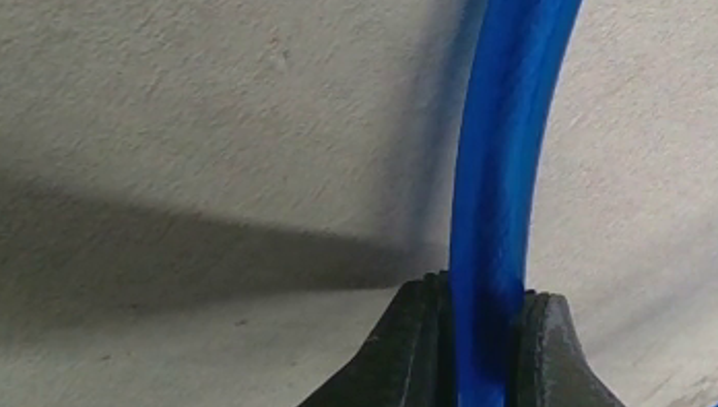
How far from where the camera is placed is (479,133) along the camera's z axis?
0.409 feet

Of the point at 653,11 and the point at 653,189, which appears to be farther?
the point at 653,189

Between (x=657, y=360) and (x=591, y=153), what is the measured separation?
0.101 m

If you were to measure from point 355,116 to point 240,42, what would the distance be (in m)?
0.022

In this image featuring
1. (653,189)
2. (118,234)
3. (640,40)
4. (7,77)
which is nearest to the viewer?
(7,77)

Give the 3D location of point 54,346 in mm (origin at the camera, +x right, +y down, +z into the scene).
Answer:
(-40, 19, 130)

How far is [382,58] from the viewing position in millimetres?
121

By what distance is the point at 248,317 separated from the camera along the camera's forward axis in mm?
143

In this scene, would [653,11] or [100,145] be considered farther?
[653,11]

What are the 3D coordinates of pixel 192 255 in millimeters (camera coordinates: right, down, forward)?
(-22, 7, 130)

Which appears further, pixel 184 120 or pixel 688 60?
pixel 688 60

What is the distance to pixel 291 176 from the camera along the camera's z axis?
128 mm

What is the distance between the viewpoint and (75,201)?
4.53 inches

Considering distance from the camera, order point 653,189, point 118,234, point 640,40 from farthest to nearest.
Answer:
1. point 653,189
2. point 640,40
3. point 118,234

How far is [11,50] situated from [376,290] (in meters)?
0.074

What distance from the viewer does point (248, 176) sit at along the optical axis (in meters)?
0.124

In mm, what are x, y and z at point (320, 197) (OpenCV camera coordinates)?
(-5, -1, 133)

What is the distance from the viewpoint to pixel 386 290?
0.511 feet

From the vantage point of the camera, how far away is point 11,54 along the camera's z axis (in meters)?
0.099

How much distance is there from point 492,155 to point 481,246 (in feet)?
0.049

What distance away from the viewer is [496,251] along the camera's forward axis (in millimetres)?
131

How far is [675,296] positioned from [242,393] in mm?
114

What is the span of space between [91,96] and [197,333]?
4.7 cm
